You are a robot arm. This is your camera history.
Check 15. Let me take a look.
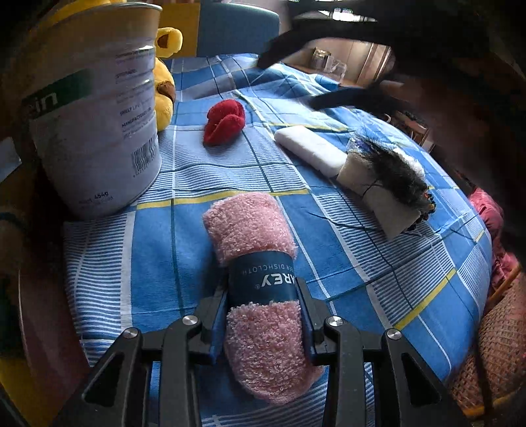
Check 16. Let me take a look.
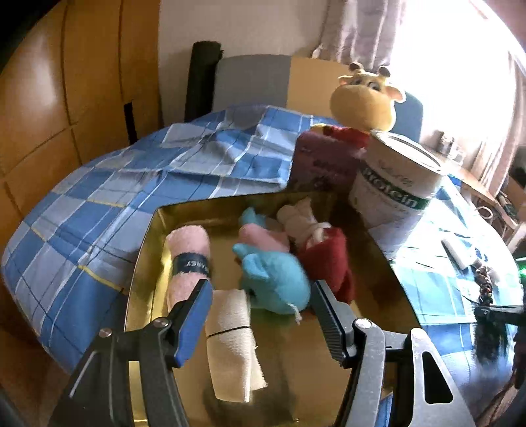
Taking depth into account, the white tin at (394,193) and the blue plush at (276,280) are 17.5 centimetres apart.
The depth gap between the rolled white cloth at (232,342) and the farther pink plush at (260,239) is 7.9 centimetres.
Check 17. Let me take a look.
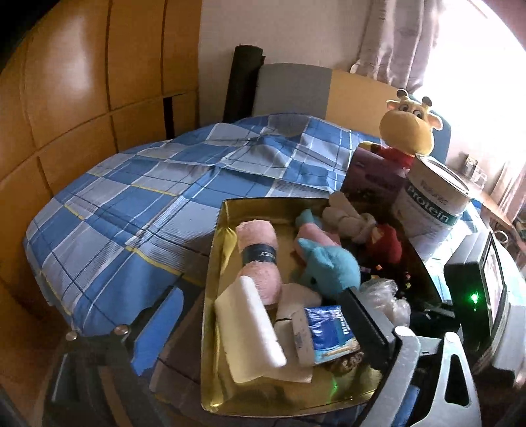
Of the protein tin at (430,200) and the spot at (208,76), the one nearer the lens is the protein tin at (430,200).
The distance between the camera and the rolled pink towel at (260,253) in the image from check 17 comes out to 23.7 centimetres.
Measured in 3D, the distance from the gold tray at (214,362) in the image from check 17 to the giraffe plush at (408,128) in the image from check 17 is 42.7 centimetres.
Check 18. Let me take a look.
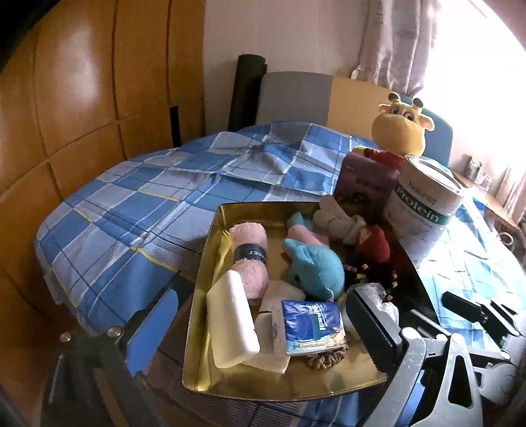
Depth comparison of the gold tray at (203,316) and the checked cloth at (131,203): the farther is the checked cloth.
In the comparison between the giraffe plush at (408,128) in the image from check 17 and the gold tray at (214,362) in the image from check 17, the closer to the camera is the gold tray.
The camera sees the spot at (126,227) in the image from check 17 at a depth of 31.2 centimetres.
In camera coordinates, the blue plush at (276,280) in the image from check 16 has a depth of 16.8 centimetres.
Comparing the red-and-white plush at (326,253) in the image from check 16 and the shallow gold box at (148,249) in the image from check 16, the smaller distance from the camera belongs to the red-and-white plush.
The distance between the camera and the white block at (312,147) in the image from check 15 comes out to 22.9 centimetres.
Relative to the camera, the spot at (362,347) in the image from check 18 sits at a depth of 18.7 centimetres.
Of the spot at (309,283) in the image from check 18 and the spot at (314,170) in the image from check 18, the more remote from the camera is the spot at (314,170) in the image from check 18.
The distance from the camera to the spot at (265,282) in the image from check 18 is 23.3 centimetres.
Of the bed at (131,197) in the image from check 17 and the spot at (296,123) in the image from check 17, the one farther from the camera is the spot at (296,123) in the image from check 17.
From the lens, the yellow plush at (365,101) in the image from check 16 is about 21.8 centimetres away.
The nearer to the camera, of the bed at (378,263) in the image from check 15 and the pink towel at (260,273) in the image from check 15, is the pink towel.
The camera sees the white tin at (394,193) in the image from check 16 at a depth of 20.3 centimetres.
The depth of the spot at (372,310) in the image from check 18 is 8.3 centimetres.
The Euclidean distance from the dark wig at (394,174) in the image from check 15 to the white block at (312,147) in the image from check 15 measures 10.5 centimetres.
